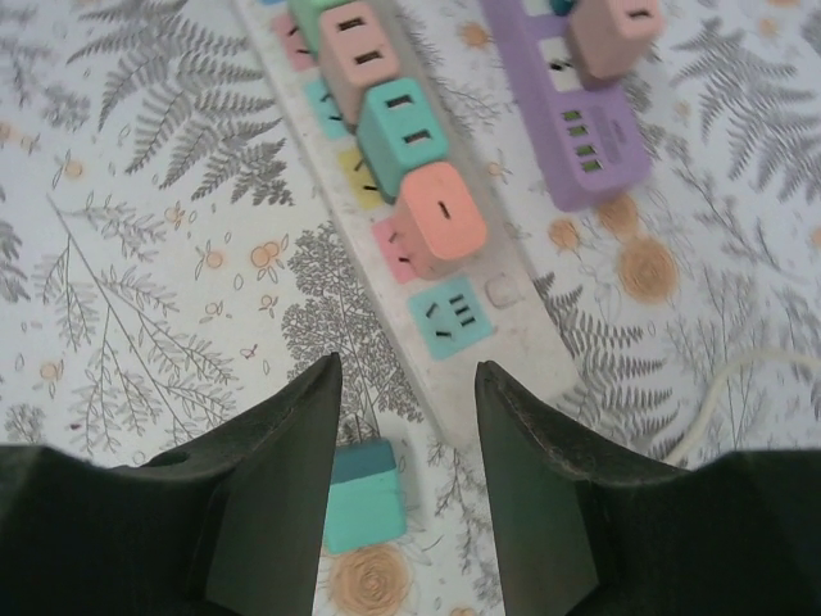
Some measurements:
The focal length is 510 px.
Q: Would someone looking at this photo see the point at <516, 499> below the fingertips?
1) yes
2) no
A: 1) yes
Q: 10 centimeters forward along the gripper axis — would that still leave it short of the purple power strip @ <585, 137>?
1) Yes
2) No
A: 1) Yes
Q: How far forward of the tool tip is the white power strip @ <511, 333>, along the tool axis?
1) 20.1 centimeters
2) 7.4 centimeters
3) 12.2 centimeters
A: 2) 7.4 centimeters
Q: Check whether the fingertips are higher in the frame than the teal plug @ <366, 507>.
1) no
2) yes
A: 2) yes
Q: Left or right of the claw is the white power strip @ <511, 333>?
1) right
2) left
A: 1) right
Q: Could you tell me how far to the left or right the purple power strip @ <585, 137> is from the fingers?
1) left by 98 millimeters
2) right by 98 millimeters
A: 2) right by 98 millimeters
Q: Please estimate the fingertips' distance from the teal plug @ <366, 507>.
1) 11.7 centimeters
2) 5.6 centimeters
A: 1) 11.7 centimeters
